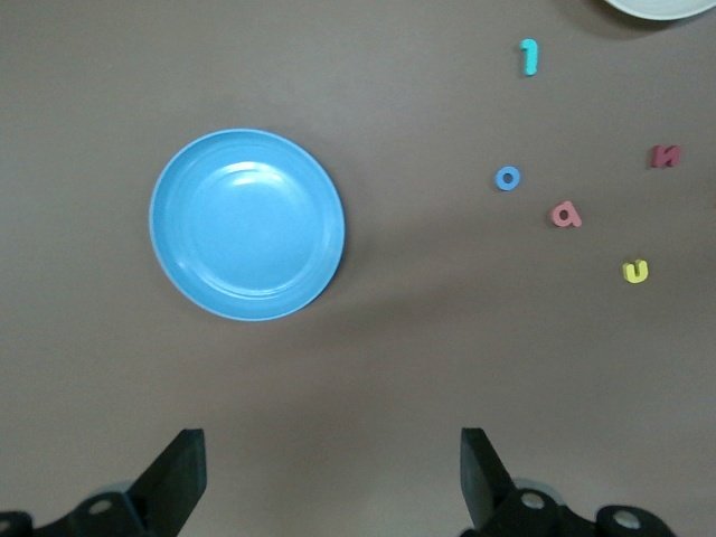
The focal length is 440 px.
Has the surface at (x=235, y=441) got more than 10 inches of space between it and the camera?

Yes

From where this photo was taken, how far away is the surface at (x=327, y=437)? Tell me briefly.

Depth: 20.9 inches.

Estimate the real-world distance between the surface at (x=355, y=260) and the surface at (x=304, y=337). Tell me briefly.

Straight line: 4.2 inches.

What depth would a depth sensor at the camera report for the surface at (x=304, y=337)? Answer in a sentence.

I'd say 19.6 inches.

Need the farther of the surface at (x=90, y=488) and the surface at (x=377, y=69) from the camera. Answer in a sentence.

It would be the surface at (x=90, y=488).

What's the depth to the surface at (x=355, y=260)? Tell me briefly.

18.7 inches, roughly.

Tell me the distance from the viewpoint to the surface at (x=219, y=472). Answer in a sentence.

It's 21.3 inches away.

